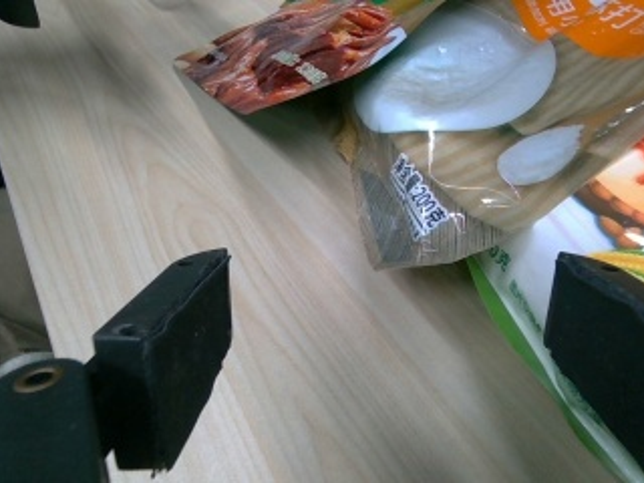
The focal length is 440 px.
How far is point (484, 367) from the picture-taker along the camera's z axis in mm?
141

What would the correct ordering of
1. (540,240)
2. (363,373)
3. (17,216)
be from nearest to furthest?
(540,240) < (363,373) < (17,216)

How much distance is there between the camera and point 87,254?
0.663 feet

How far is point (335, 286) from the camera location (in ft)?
0.554

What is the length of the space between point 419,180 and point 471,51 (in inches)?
3.05

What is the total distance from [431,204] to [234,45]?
0.177 m

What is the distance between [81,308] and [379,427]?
13.0 cm

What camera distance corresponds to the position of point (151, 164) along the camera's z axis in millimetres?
231

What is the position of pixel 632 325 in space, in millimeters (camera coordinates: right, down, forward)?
(51, 14, 68)

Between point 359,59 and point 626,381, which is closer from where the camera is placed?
point 626,381

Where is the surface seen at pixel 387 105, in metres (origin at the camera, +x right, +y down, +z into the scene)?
(0.026, -0.053, 0.170)

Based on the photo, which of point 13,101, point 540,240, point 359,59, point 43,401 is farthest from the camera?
point 13,101

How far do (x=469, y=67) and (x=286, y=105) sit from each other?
4.01 inches

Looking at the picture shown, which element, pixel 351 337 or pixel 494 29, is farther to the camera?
pixel 494 29

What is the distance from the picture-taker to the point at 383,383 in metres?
0.144

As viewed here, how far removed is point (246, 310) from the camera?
0.558 feet

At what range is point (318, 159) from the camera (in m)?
0.211

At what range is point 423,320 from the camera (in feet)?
0.505

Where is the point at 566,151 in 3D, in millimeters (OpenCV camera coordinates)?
(75, -28, 130)

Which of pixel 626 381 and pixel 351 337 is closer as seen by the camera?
pixel 626 381

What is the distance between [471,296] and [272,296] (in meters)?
0.075

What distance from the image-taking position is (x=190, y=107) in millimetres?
255

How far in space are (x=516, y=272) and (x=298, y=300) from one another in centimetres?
8.0
